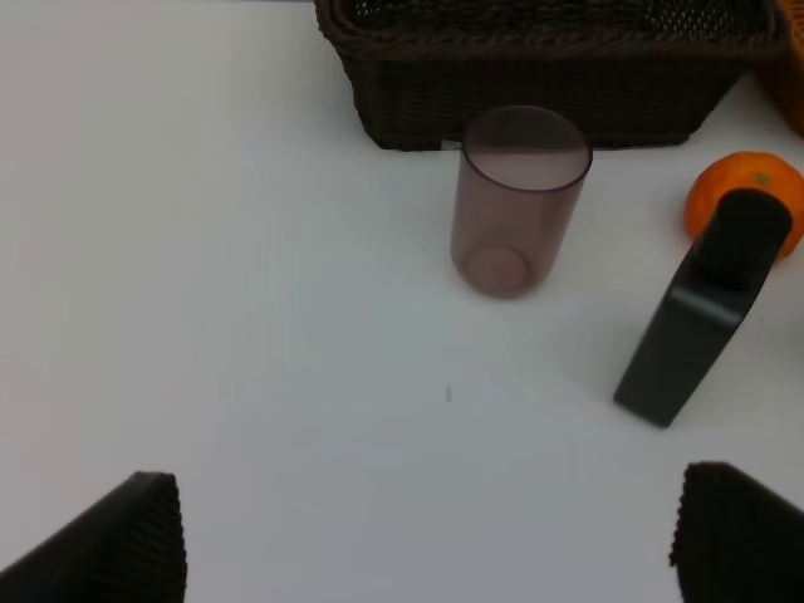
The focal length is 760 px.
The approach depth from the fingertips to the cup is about 27.3 cm.
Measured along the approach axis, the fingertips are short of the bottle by 20.6 cm.
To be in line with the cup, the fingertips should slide 5.4 cm to the right.
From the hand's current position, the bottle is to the right.
